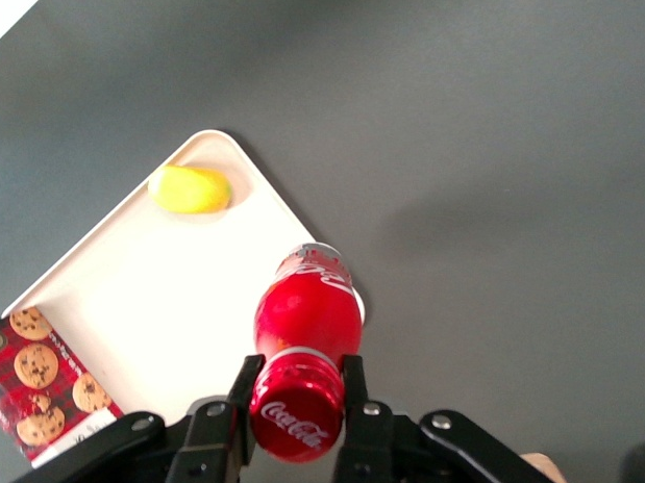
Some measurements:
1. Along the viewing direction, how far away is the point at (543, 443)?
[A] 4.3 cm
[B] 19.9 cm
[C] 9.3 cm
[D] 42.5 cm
D
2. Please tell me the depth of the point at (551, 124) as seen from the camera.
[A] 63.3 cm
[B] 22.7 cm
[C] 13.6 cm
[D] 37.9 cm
D
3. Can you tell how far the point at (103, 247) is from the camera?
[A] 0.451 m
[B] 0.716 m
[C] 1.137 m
A
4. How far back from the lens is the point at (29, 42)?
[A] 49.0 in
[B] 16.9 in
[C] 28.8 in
B
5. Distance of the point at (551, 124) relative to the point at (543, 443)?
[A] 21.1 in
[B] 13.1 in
B
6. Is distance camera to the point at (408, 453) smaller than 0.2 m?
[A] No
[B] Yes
B
